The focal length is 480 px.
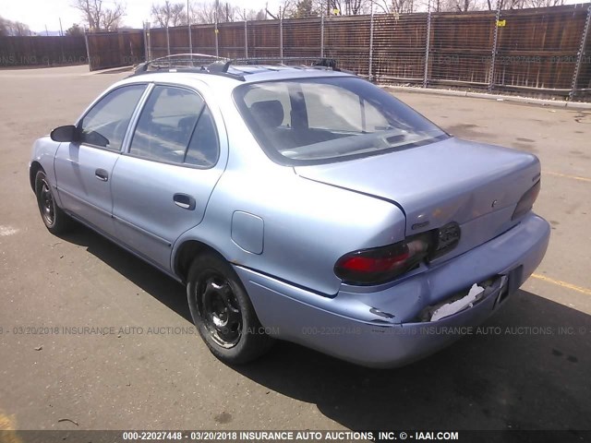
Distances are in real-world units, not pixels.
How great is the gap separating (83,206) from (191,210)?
5.55ft

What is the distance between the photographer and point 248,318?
8.63 feet

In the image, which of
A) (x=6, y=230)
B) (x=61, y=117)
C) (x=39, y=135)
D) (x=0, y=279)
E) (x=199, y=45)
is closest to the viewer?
(x=0, y=279)

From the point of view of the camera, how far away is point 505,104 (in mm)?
14250

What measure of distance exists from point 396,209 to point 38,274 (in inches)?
133

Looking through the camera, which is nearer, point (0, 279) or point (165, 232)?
point (165, 232)

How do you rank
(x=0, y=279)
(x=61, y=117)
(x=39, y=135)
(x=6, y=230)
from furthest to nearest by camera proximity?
(x=61, y=117), (x=39, y=135), (x=6, y=230), (x=0, y=279)

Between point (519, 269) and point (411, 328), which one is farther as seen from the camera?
point (519, 269)

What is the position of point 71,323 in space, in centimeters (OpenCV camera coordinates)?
(-157, 71, 337)

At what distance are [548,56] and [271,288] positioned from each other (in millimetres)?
15144

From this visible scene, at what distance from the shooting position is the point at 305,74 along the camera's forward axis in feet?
11.0

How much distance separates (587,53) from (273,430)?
592 inches

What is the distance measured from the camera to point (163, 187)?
9.89ft

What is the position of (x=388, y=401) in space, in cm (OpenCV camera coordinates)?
(50, 97, 259)

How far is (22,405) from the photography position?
103 inches

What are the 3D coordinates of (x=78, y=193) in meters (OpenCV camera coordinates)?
(-1.83, -0.24, 4.05)

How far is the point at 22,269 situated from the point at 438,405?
3.62 m

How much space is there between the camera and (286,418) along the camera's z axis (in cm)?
249

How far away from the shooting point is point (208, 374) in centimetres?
284

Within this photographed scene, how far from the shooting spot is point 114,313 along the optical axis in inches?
138

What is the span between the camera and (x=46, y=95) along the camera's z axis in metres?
18.2

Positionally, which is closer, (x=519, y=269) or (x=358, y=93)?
(x=519, y=269)

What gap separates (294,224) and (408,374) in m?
1.23
